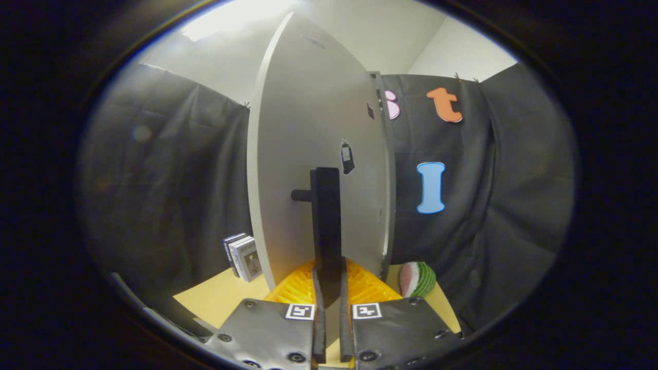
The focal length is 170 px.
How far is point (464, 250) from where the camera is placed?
73.6 centimetres

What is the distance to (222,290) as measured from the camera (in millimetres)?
525

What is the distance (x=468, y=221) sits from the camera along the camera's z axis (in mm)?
698

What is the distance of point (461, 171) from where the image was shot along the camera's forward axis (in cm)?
68.9

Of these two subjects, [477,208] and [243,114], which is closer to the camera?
[477,208]

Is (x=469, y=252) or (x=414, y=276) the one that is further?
(x=469, y=252)

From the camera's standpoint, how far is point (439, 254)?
788mm

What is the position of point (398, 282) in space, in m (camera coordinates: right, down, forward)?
(0.307, 0.489, 0.640)

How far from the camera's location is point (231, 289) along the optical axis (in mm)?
551

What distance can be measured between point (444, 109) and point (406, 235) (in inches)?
33.13

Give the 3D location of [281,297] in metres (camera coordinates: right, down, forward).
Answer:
(-0.032, 0.075, 0.080)

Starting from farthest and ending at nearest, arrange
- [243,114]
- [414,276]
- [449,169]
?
[243,114] → [449,169] → [414,276]

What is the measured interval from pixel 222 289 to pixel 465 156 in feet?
4.716

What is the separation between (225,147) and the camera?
0.867 metres

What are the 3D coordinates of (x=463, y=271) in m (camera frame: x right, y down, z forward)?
(0.868, 0.611, 0.739)

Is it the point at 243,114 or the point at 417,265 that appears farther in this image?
the point at 243,114

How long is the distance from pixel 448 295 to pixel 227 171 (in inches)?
72.02

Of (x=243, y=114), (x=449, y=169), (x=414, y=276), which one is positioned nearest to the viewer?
(x=414, y=276)

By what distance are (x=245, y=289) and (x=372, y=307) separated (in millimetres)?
816

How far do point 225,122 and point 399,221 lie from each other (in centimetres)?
125.3

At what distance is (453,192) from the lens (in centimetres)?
72.0

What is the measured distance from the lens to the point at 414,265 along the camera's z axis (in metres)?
0.615

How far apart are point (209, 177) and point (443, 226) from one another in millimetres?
1344
